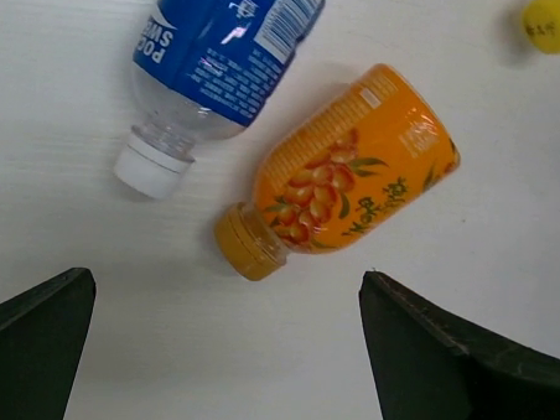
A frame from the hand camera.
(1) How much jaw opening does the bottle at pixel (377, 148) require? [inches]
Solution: Probably around 2.3 inches.
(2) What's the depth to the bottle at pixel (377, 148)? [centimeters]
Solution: 20.7 centimeters or so.
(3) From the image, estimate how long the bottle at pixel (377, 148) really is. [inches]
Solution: Somewhere around 4.5 inches.
